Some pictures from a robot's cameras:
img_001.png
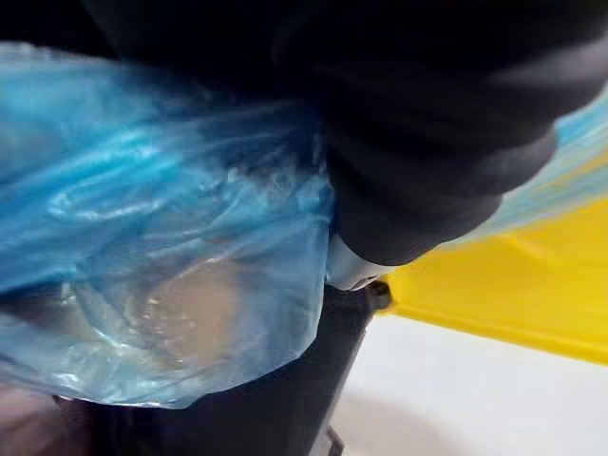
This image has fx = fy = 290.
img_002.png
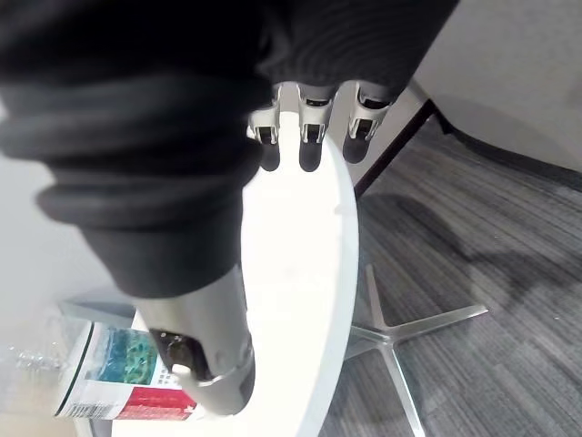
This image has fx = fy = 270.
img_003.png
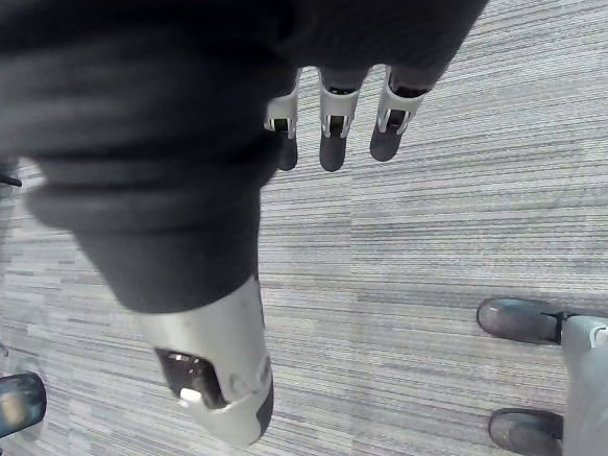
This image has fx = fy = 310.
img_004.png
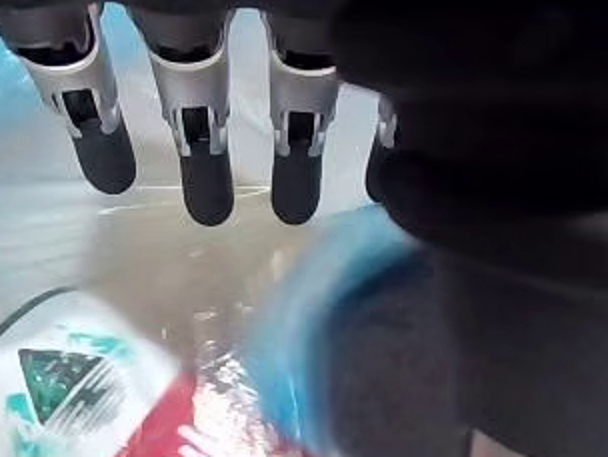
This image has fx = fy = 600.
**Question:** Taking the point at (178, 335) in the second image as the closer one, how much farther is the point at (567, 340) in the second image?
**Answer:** 43.5 centimeters.

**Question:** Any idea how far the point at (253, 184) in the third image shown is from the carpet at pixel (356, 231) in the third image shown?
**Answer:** 56.7 centimeters.

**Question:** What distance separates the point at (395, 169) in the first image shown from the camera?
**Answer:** 6.9 centimeters.

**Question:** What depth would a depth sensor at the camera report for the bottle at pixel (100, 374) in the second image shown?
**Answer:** 22.6 centimeters.

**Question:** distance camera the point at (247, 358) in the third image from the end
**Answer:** 8.4 centimeters.

